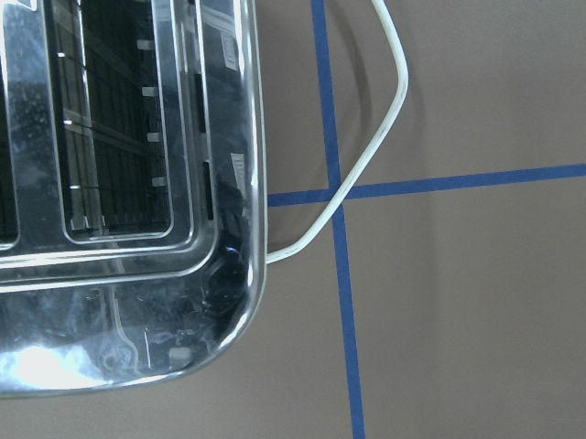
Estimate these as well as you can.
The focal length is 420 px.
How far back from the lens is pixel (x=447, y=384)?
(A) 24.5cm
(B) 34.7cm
B
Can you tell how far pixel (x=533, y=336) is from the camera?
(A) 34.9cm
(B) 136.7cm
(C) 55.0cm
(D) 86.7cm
A
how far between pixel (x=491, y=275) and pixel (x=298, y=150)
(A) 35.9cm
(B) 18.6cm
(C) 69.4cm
B
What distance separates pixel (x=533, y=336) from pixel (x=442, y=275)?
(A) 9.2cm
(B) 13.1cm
A
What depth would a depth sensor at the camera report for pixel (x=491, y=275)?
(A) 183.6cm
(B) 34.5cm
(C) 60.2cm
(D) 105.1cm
B
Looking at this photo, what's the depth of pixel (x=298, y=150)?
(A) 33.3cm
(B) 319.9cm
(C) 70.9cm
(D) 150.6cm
A
